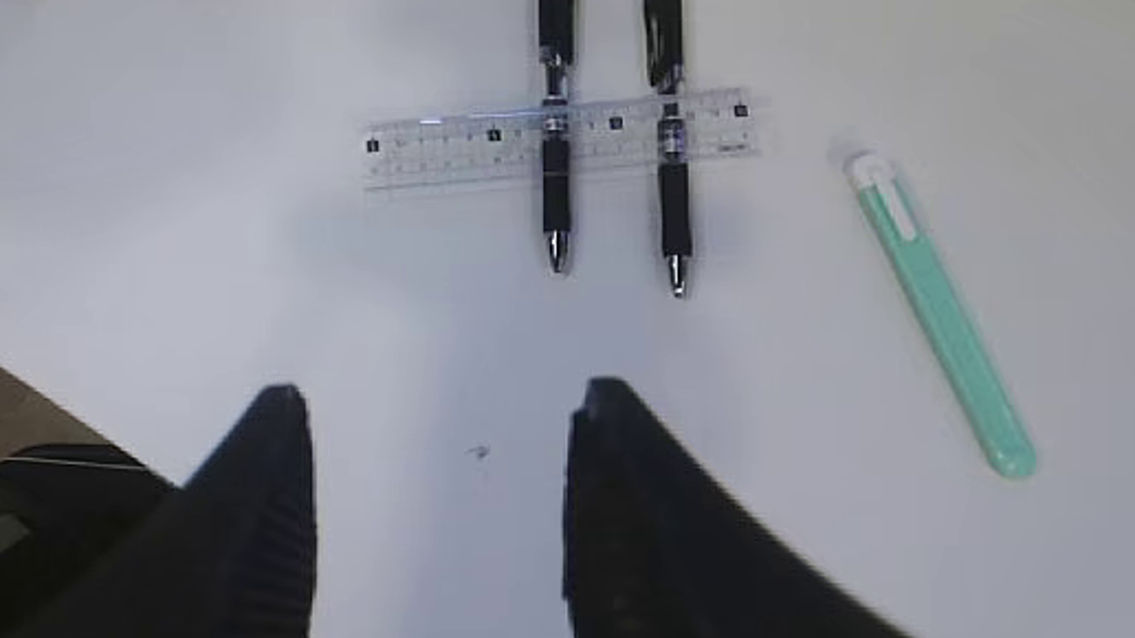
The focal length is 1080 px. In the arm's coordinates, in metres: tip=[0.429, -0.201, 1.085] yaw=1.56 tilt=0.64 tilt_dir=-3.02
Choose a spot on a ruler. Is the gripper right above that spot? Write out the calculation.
Ruler: pixel (474, 146)
Spot straight below the gripper: (492, 414)
Offset right in the image ≈ -0.006 m
Offset up in the image ≈ 0.109 m
Image right, in the arm's axes = (cos(yaw), sin(yaw)) = (cos(1.56), sin(1.56)) = (0.011, 1.000)
Image up, in the arm's axes = (-sin(yaw), cos(yaw)) = (-1.000, 0.011)
Move = offset right · image right + offset up · image up = -0.006 · (0.011, 1.000) + 0.109 · (-1.000, 0.011) = (-0.109, -0.005) m
New position = tip + move = (0.429, -0.201) + (-0.109, -0.005) = (0.320, -0.206) m
Length of the move = √((-0.109)² + (-0.005)²) = 0.109 m
Lined up (within 0.02 m)? 0.109 ≥ 0.02, so no
